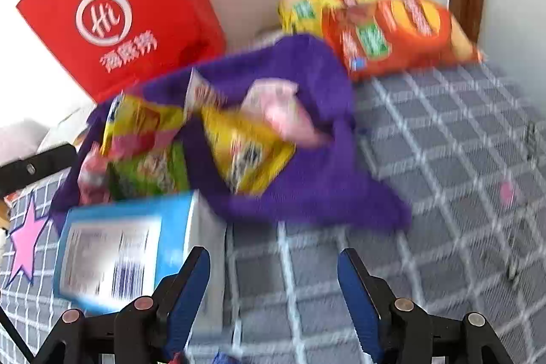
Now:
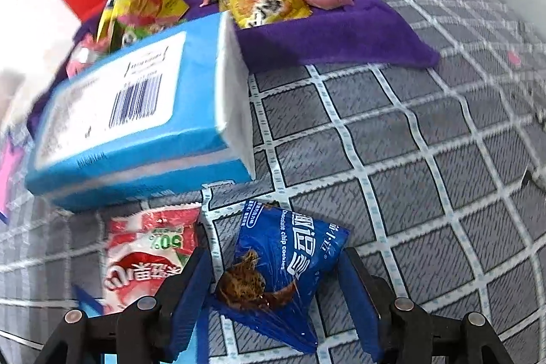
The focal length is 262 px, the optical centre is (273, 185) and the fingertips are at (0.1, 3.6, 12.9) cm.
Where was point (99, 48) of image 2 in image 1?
[102, 173]
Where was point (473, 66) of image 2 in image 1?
[447, 223]
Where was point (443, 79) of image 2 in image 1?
[409, 242]
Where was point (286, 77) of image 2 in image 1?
[258, 233]
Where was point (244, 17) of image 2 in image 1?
[225, 167]
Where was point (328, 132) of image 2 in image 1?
[280, 304]
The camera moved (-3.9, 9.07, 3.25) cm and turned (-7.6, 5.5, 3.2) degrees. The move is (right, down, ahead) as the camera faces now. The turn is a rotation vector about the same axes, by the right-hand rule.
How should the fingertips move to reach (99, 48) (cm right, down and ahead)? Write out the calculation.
In image 1: (102, 173)
Lens distortion: too large to triangulate
Depth ≈ 16.8 cm
Right of the camera ≈ -15.3 cm
Down from the camera ≈ -12.0 cm
From the fingertips = (right, down, depth) - fingertips = (-15.3, -12.0, 16.8) - (0.1, 3.6, 12.9) = (-15.4, -15.6, 3.9) cm
Would the fingertips close on that exact spot? no
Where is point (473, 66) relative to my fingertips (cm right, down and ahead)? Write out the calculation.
In image 1: (447, 223)
Lens distortion: too large to triangulate
Depth ≈ 14.3 cm
Right of the camera ≈ 15.5 cm
Down from the camera ≈ -9.2 cm
From the fingertips = (right, down, depth) - fingertips = (15.5, -9.2, 14.3) - (0.1, 3.6, 12.9) = (15.4, -12.8, 1.4) cm
Would the fingertips close on that exact spot? no
